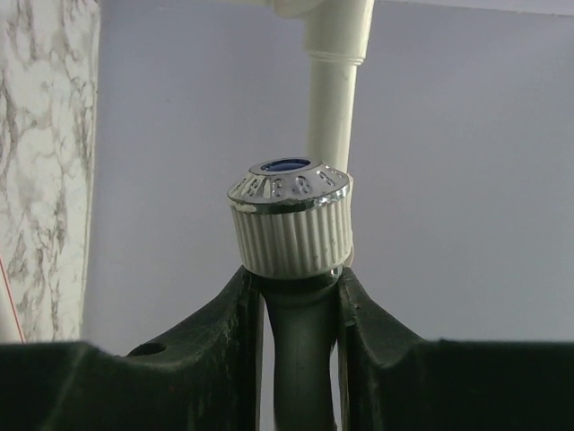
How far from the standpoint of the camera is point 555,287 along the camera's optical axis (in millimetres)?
689

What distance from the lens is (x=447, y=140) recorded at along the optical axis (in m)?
0.708

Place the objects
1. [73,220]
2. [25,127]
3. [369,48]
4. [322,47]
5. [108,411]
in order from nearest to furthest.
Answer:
1. [108,411]
2. [322,47]
3. [25,127]
4. [73,220]
5. [369,48]

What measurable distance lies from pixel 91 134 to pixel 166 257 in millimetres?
256

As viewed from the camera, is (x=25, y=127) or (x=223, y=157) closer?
(x=25, y=127)

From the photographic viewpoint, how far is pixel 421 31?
71.9 centimetres

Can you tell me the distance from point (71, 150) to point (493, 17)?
0.795 m

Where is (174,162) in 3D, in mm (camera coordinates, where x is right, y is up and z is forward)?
(-204, 96, 729)

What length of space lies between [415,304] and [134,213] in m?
0.540

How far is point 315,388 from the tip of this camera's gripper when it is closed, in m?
0.044

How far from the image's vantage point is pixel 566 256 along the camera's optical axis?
69.1cm

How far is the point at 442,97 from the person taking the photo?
712 millimetres

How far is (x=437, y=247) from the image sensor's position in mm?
701

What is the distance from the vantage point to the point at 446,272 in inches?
27.49

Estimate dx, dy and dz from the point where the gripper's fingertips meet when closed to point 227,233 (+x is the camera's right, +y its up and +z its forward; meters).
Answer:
(-0.113, -0.012, 0.570)

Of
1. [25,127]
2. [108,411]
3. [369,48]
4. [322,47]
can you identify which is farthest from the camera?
[369,48]

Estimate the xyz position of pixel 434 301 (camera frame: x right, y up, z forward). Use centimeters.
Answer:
(27.2, -15.8, 69.7)

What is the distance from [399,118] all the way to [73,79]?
1.827 ft

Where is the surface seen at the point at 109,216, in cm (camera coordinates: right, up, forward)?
(-32.1, -0.3, 73.0)

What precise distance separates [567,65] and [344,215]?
83.9 cm

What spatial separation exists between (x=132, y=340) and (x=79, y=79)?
458 mm

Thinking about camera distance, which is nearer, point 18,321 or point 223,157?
point 18,321

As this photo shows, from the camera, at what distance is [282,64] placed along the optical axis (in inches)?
28.65

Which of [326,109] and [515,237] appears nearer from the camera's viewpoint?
[326,109]

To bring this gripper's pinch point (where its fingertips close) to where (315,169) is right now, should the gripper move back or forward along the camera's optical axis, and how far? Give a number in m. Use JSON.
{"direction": "back", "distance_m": 0.032}

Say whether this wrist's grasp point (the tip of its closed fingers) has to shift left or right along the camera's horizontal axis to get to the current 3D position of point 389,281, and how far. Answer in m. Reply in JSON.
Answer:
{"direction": "right", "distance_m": 0.183}

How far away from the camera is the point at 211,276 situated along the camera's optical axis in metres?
0.717
